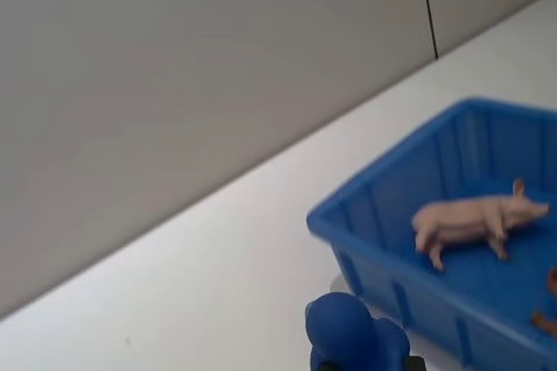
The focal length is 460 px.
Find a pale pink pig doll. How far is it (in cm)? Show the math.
Pixel: (443, 223)
Endpoints: (416, 245), (549, 208)
Size in the image = sqrt((549 - 416)**2 + (245 - 208)**2) = 138 px
Real size ~ 9.3 cm
Distance from the camera = focal length * real size / size in the image = 460 * 9.3 / 138 = 31.0 cm
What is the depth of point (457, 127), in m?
0.354
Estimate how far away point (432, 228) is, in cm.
31.4
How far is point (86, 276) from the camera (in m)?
0.429
